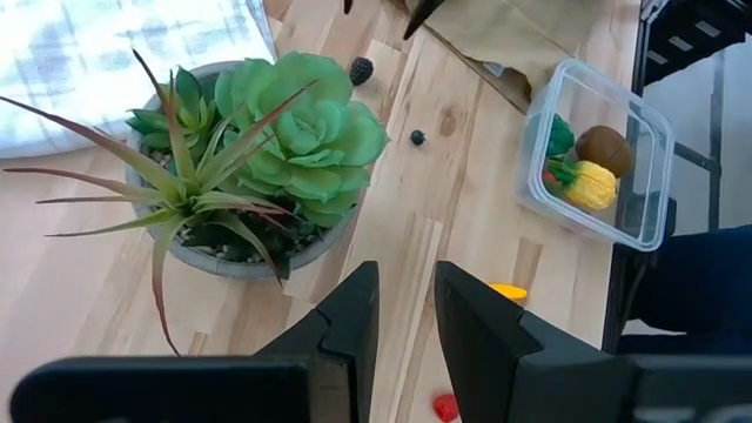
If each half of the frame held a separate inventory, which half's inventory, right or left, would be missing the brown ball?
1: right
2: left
2
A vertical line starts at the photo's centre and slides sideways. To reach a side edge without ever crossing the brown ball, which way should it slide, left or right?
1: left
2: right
1
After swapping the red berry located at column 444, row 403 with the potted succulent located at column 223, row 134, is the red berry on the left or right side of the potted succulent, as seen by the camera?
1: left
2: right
1
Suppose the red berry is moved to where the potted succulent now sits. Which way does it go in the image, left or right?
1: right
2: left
2
